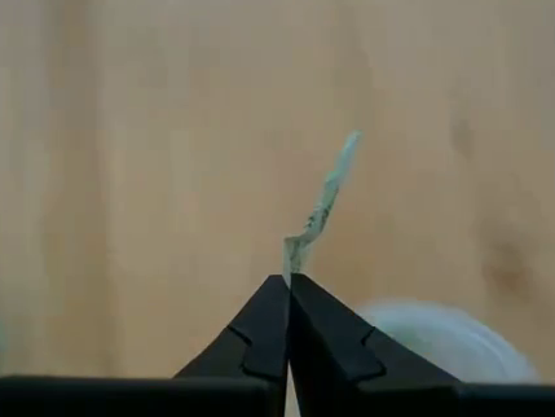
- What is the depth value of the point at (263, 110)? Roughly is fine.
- Somewhere near 29 centimeters.
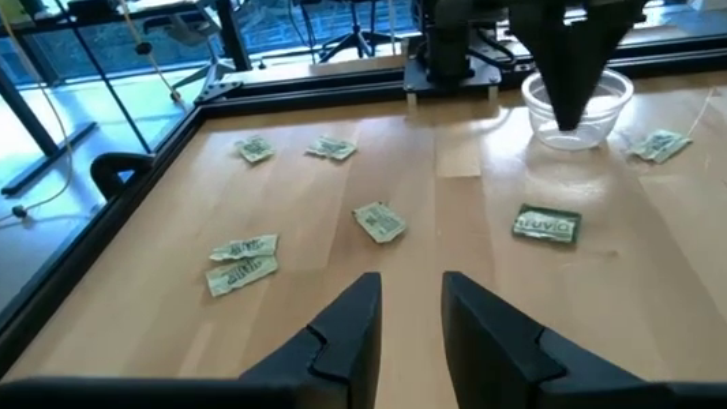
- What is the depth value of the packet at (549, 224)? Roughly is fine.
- Somewhere near 38 centimeters.
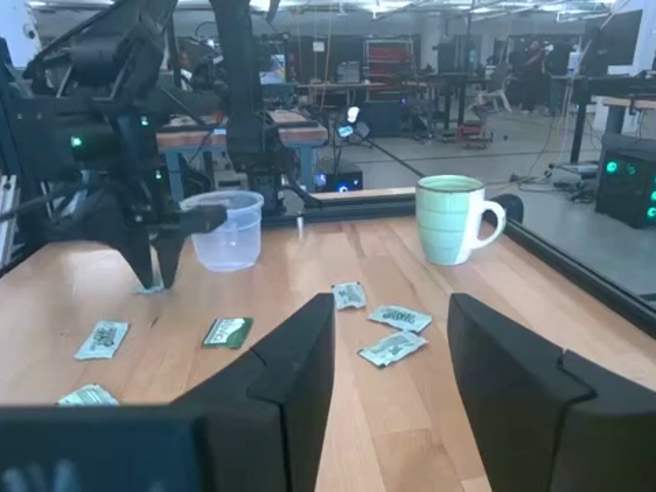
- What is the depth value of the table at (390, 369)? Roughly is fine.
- Somewhere near 39 centimeters.
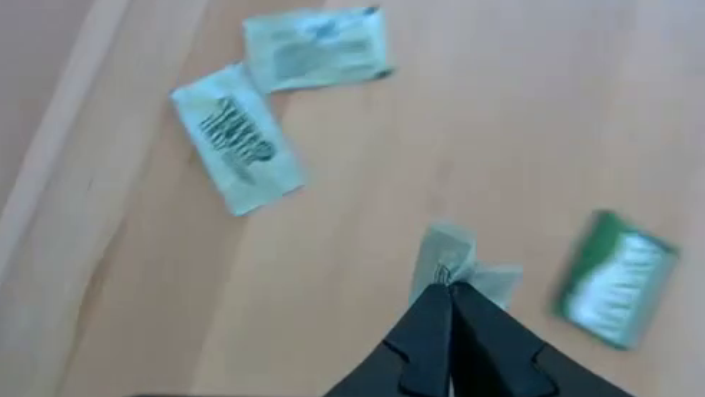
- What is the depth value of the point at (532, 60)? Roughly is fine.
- Somewhere near 22 centimeters.
